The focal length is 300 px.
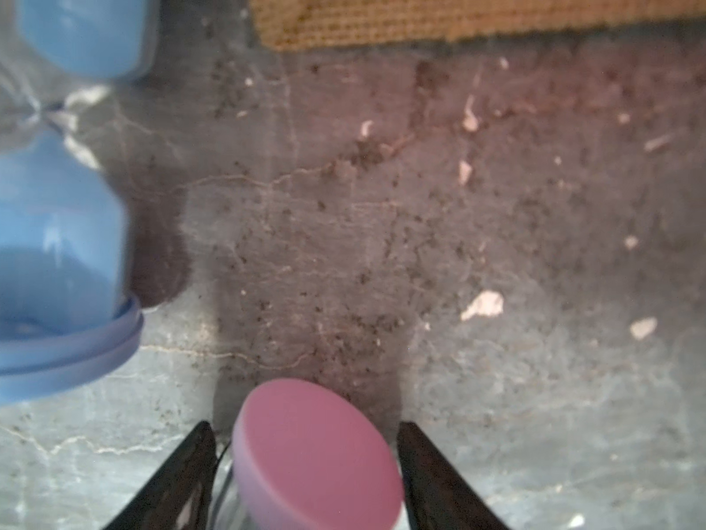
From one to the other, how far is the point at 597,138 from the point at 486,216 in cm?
3.5

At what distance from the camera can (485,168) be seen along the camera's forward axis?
9.0cm

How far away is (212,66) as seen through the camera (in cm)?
7.3

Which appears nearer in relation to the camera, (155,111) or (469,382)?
(155,111)

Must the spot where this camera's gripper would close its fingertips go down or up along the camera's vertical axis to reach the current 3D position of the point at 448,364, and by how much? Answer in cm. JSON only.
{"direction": "up", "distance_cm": 2.1}

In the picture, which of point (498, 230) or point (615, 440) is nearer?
point (498, 230)

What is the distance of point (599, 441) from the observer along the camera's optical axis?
11.6 centimetres

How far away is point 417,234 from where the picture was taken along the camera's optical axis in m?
0.091

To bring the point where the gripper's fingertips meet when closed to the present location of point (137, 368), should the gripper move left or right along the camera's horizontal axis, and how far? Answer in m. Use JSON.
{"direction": "left", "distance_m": 0.056}

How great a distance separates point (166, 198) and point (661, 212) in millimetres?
144

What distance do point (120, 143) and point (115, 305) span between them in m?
0.041

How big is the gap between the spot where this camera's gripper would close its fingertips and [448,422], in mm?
46

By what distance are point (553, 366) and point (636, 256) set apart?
0.039 m

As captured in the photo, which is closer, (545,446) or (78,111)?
(78,111)

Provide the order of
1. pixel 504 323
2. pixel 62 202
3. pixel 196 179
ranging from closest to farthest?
pixel 62 202
pixel 196 179
pixel 504 323

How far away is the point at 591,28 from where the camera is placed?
0.283ft

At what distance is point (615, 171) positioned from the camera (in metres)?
0.096

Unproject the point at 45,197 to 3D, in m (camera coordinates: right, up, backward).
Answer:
(-0.065, 0.013, -0.055)

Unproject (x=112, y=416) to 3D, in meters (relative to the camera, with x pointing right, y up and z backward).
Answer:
(-0.080, -0.047, -0.088)

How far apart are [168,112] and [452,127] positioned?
7.7cm

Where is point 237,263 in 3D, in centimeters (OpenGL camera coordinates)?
(-3.5, 0.0, -8.4)

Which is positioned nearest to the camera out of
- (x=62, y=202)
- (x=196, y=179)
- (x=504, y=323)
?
(x=62, y=202)

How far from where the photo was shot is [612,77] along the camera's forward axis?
0.294 ft

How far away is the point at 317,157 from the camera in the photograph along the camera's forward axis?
82mm

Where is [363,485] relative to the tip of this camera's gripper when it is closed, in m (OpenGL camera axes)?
(0.015, 0.000, 0.020)

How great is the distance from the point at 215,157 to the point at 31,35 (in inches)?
1.58

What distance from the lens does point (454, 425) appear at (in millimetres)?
106
